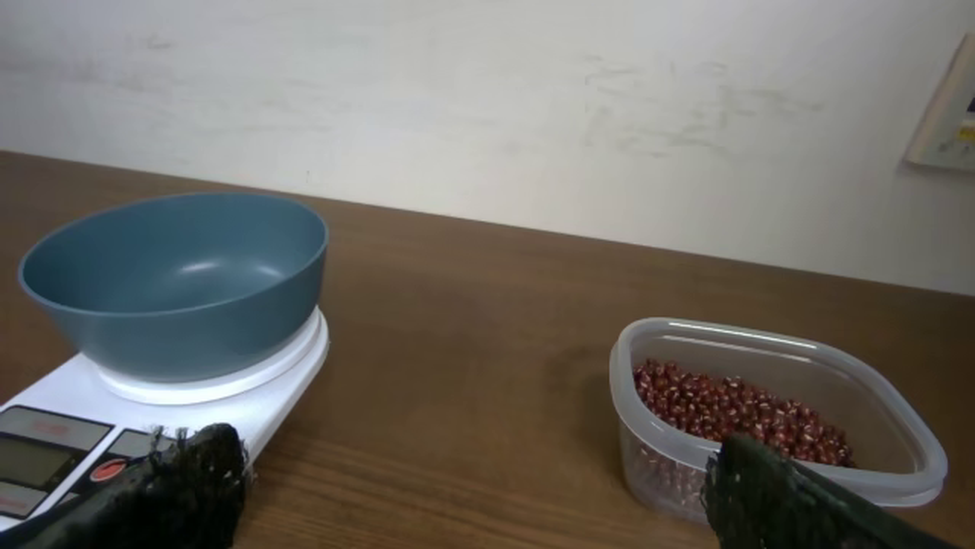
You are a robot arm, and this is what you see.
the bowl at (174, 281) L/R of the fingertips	left
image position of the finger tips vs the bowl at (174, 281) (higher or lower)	lower
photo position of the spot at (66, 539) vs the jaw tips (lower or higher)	lower
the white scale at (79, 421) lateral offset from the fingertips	23.3 centimetres left
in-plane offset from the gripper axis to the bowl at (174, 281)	23.4 centimetres left; 8.8 centimetres down
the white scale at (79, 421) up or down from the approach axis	down
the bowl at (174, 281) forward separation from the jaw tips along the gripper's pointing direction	26.0 centimetres
